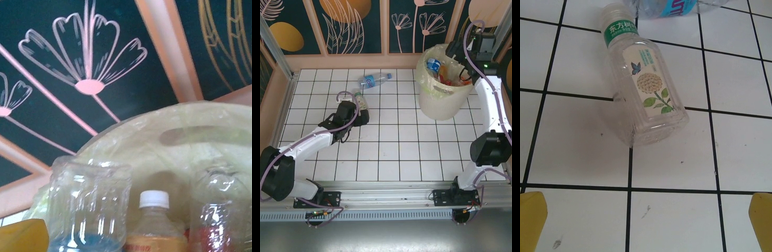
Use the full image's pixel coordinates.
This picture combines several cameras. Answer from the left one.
Right now, the white cap at pixel (154, 199) is 0.132 meters from the gripper tips.
Seen from the wrist camera, the cream bin at pixel (205, 137) is offset from the fingertips by 0.053 meters right.
For the fingertips to be even with the cream bin at pixel (205, 137), the arm must advance 0.134 meters.
